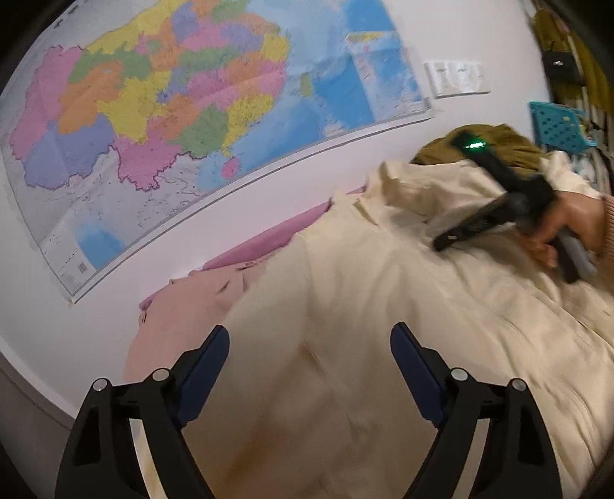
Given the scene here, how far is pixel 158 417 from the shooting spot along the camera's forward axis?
1.94 inches

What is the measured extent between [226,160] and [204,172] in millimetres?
42

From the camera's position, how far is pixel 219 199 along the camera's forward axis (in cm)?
37.1

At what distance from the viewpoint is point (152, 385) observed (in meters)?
0.062

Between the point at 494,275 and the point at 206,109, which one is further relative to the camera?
the point at 206,109

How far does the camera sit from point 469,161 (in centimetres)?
31.5

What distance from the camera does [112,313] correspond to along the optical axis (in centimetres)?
39.9

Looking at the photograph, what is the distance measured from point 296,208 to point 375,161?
7.08 inches

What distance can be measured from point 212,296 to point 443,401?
293 millimetres

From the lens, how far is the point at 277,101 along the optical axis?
1.037 feet

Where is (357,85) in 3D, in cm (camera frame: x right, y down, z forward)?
(9.1, -31.7, 32.8)

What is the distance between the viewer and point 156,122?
274 mm

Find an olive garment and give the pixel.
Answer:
(495, 146)

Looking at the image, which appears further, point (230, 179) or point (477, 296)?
point (230, 179)

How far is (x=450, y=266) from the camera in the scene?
238 millimetres

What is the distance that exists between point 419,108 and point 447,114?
0.089m

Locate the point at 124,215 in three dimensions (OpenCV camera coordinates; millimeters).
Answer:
(-329, -83, 326)

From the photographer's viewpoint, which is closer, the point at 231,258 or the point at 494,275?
the point at 494,275
